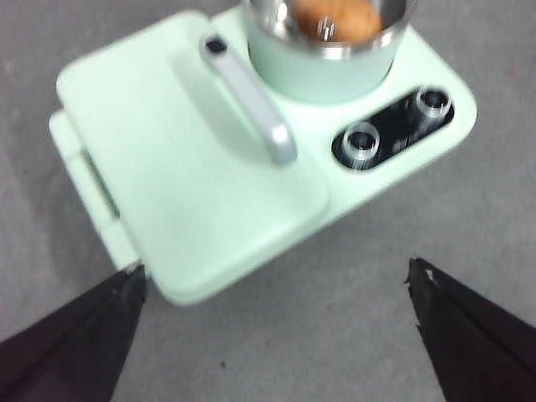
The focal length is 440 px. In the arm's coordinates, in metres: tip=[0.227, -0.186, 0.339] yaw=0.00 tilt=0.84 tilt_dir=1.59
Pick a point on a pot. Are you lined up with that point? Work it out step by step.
Pot: at (319, 72)
Spot straight below the gripper: (291, 361)
Gap right in the picture ≈ 0.031 m
Gap up in the picture ≈ 0.223 m
Picture right, in the arm's axes = (cos(yaw), sin(yaw)) = (cos(0.00), sin(0.00)) = (1.000, 0.000)
Picture up, in the arm's axes = (-sin(yaw), cos(yaw)) = (0.000, 1.000)
Move = gap right × picture right + gap up × picture up = 0.031 × (1.000, 0.000) + 0.223 × (0.000, 1.000) = (0.031, 0.223) m
Target = tip + move = (0.227, -0.186) + (0.031, 0.223) = (0.258, 0.037) m
Distance to move = √(0.031² + 0.223²) = 0.225 m
Lined up (within 0.02 m)? 0.225 ≥ 0.02, so no
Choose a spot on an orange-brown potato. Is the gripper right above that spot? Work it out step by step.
Orange-brown potato: at (345, 6)
Spot straight below the gripper: (291, 361)
Gap right in the picture ≈ 0.054 m
Gap up in the picture ≈ 0.271 m
Picture right, in the arm's axes = (cos(yaw), sin(yaw)) = (cos(0.00), sin(0.00)) = (1.000, 0.000)
Picture up, in the arm's axes = (-sin(yaw), cos(yaw)) = (0.000, 1.000)
Move = gap right × picture right + gap up × picture up = 0.054 × (1.000, 0.000) + 0.271 × (0.000, 1.000) = (0.054, 0.271) m
Target = tip + move = (0.227, -0.186) + (0.054, 0.271) = (0.281, 0.085) m
Distance to move = √(0.054² + 0.271²) = 0.276 m
Lined up (within 0.02 m)? 0.276 ≥ 0.02, so no
